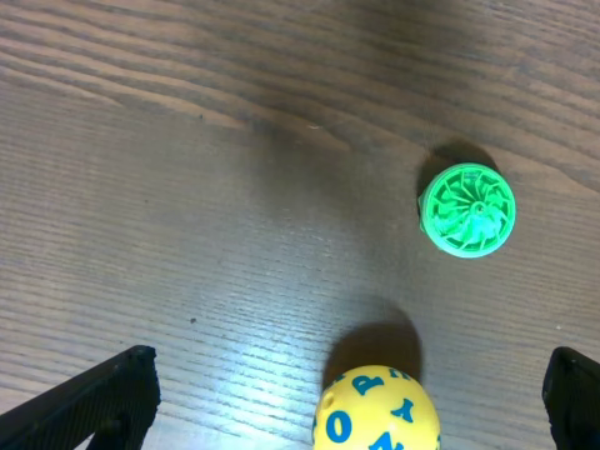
Taking horizontal pixel position as a number rising toward the right, does the green round toy score lower than the yellow ball?

No

If this photo were printed on thin paper and viewed from the front, which side would the green round toy be on, left or right?

Right

If a level laser beam moves downward across the image from its top, which of the yellow ball or the green round toy does it cross first?

The green round toy

